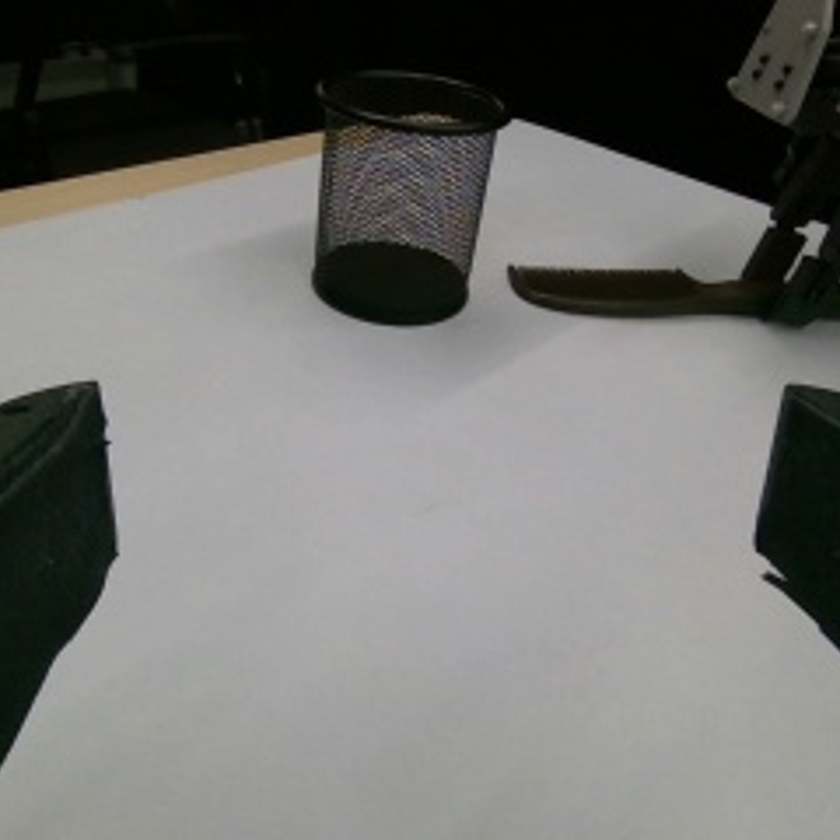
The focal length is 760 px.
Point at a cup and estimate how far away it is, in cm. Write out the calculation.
Pixel: (411, 271)
Edge pixels: (404, 324), (414, 76)
Apparent size = √((414 - 404)² + (324 - 76)²) = 248 px
Actual size ≈ 12.5 cm
Depth = focal length · actual size / apparent size = 760 · 12.5 / 248 = 38.3 cm
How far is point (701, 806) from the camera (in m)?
0.195
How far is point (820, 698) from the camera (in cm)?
22.6
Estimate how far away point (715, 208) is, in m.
0.576
